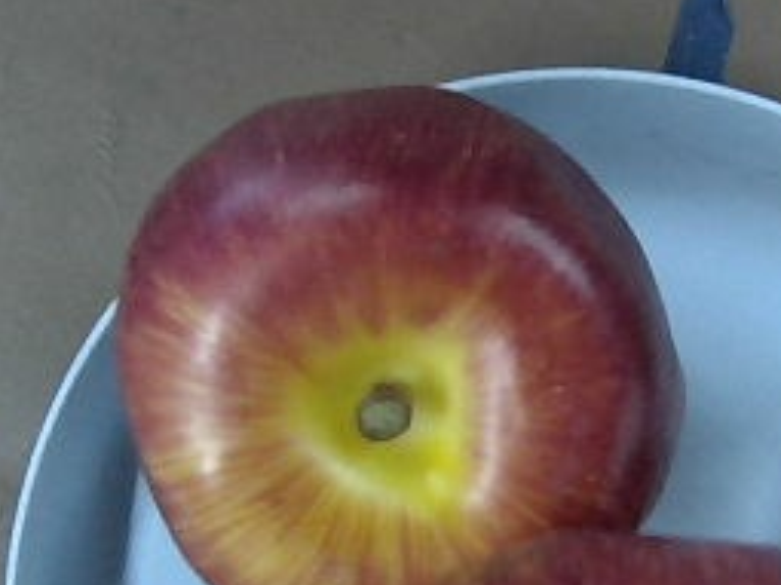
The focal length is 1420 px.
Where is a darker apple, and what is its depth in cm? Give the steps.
Pixel: (399, 369)
Edge pixels: (145, 465), (629, 228)
Apparent size = sqrt((629 - 145)**2 + (465 - 228)**2) = 539 px
Real size ~ 6.8 cm
Depth = focal length * real size / apparent size = 1420 * 6.8 / 539 = 17.9 cm
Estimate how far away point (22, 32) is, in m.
0.239
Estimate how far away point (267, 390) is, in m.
0.172
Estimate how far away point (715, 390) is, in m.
0.236
